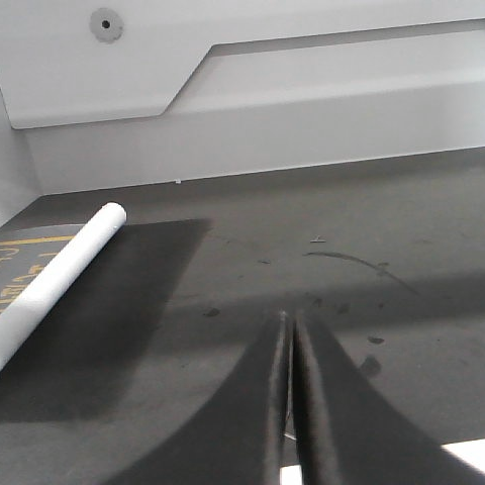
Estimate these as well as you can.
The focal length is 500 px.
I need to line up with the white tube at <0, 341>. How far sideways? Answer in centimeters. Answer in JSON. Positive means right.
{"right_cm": -23.7}
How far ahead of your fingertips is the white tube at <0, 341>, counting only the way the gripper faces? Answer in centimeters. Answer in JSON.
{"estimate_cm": 25.6}
